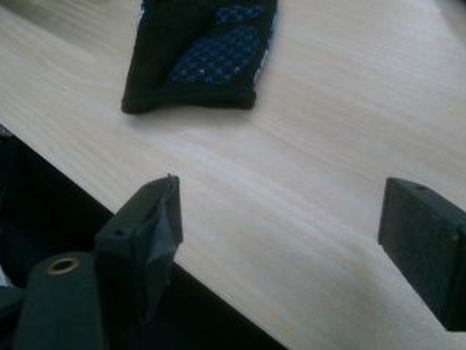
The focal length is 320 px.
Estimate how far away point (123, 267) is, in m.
0.064
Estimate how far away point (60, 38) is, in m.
0.214
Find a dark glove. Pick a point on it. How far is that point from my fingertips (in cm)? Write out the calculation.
Where the fingertips would meet: pixel (276, 193), depth ≈ 11.2 cm
Dark glove: pixel (197, 56), depth ≈ 17.4 cm
Ahead = object depth - fingertip depth = 17.4 - 11.2 = 6.2 cm
Right of the fingertips ≈ -3.9 cm
Down from the fingertips ≈ -7.2 cm
Distance = √(ahead² + right² + down²) = √(6.2² + (-3.9)² + (-7.2)²) = 10.3 cm
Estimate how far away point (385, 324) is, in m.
0.112
